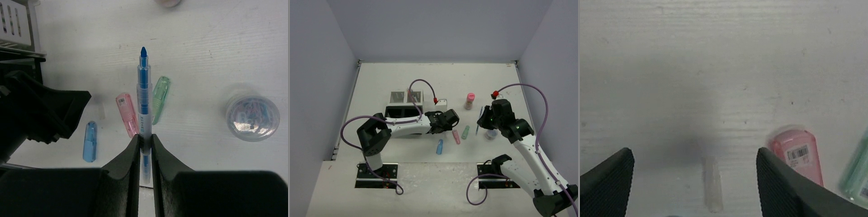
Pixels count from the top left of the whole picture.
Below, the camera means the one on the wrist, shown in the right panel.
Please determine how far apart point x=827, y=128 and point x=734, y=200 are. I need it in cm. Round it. 8cm
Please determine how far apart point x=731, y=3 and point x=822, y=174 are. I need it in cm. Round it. 13cm
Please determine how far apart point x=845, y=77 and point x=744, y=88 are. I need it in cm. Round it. 7cm
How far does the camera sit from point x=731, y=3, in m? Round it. 0.19m
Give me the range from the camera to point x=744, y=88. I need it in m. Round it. 0.20m
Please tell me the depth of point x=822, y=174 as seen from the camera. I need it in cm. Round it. 22cm
